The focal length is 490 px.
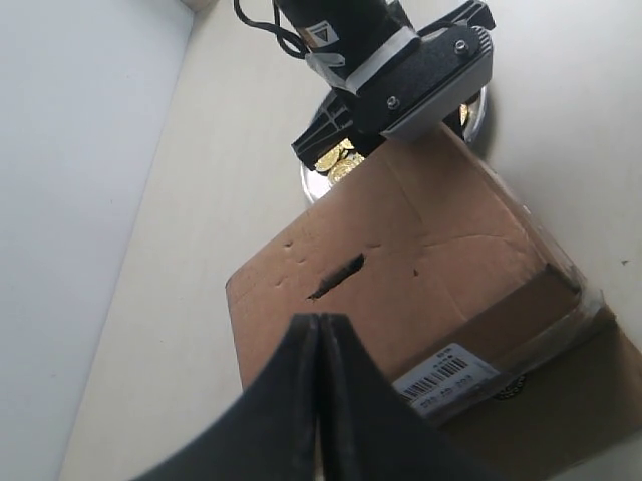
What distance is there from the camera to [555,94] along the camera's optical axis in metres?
0.371

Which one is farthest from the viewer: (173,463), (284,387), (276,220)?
(276,220)

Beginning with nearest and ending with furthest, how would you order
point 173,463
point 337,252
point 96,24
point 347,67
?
point 173,463 < point 347,67 < point 337,252 < point 96,24

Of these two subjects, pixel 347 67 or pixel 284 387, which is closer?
pixel 284 387

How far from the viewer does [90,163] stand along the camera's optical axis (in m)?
0.705

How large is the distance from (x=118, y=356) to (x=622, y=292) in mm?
554

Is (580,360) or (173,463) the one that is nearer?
(173,463)

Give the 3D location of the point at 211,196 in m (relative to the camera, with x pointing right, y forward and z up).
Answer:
(-0.138, 0.629, 0.027)

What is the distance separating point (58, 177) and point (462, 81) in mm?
595

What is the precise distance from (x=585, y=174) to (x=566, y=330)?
0.416 ft

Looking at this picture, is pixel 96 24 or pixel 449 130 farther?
pixel 96 24

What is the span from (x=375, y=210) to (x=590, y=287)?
120 mm

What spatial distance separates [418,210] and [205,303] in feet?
1.121

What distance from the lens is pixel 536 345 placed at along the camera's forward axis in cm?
25.7

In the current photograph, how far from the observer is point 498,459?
0.972ft

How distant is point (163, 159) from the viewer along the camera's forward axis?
0.762 m

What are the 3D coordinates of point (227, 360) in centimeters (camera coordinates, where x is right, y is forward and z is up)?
(-9.1, 48.9, -14.1)

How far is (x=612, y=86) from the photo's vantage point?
0.345m

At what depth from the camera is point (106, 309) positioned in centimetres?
68.6

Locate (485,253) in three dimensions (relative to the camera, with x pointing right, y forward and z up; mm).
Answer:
(81, 242, -17)

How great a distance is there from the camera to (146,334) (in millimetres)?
600

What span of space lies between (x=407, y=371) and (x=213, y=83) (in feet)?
2.006

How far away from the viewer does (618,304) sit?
290 millimetres
